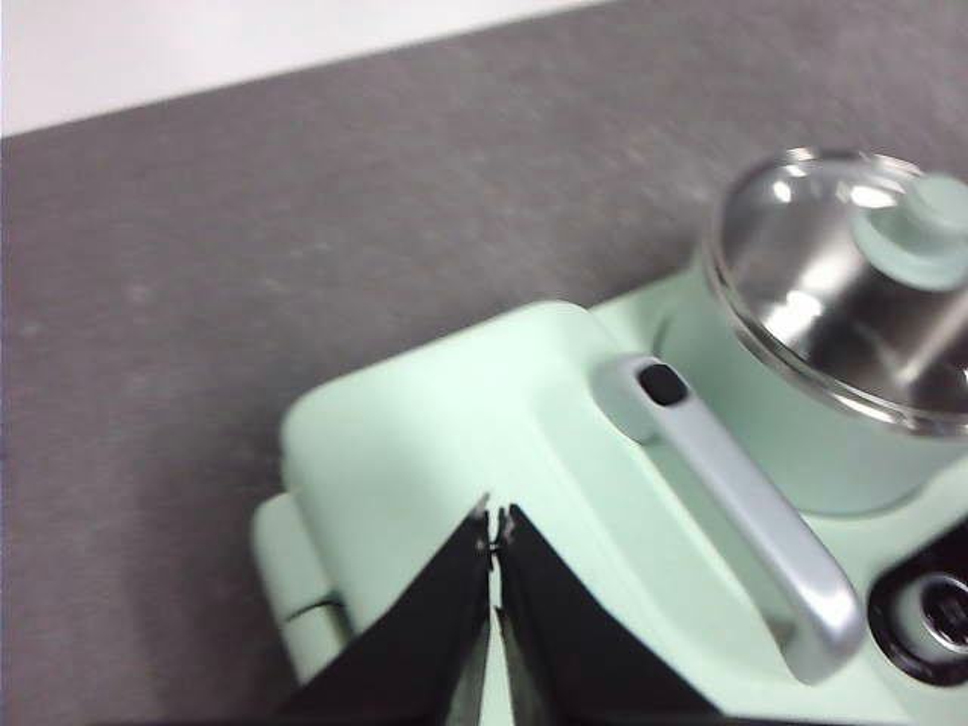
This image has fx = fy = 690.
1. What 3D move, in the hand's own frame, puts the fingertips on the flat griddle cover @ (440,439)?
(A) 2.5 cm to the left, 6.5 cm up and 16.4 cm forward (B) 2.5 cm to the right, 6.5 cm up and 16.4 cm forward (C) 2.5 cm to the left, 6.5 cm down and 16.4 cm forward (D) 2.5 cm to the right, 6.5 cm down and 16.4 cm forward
C
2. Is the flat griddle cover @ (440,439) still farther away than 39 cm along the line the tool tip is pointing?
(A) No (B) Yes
A
